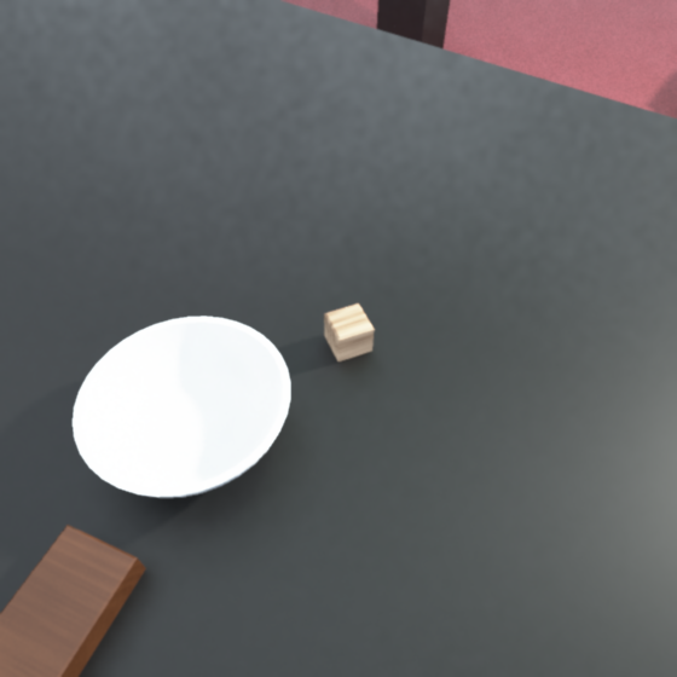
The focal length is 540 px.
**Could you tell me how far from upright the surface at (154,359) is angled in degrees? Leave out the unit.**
35

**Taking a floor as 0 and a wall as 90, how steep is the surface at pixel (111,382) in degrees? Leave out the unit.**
62

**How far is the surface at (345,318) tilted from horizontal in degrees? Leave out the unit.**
0

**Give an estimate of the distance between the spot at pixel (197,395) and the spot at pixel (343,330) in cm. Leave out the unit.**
7.6

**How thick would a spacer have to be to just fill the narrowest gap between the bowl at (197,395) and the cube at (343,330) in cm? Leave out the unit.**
3.2

